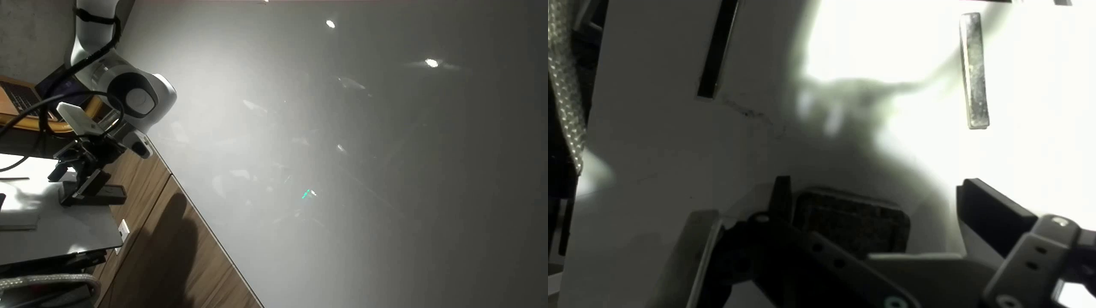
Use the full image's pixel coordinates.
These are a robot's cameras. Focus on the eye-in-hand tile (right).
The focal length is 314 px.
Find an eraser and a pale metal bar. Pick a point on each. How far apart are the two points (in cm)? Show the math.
Eraser: at (852, 222), depth ≈ 16.3 cm
Pale metal bar: at (975, 70), depth ≈ 17.5 cm
Offset across the image ≈ 10.8 cm
Depth offset = 17.5 - 16.3 = 1.2 cm
Straight-line distance = √(offset across the image² + depth offset²) = √(10.8² + 1.2²) = 10.9 cm
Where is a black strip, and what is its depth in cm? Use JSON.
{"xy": [717, 53], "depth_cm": 19.0}
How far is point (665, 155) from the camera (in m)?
0.185
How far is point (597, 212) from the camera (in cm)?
18.5
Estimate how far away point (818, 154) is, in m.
0.177
